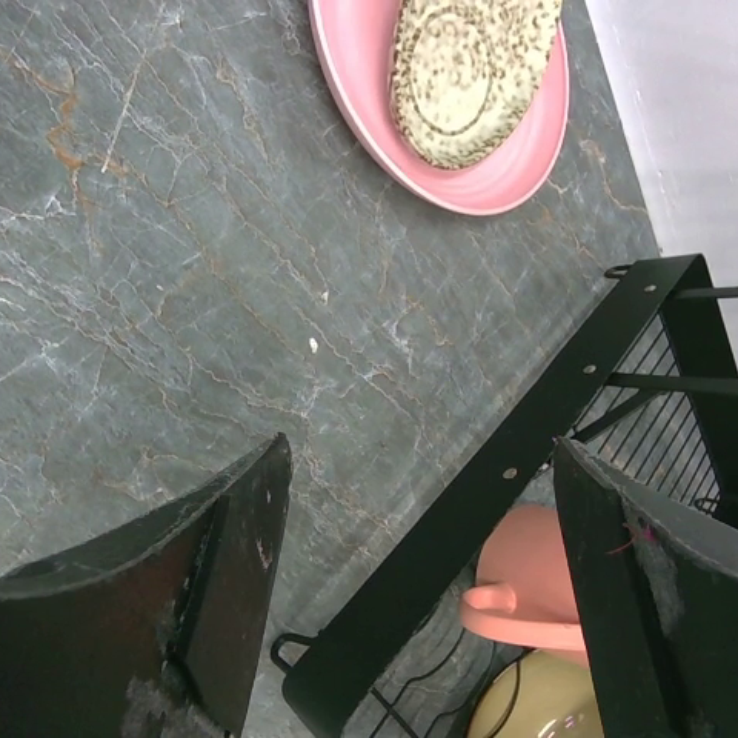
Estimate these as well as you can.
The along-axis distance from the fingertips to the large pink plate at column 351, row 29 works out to 266 millimetres.
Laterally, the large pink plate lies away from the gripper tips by 38 millimetres left.
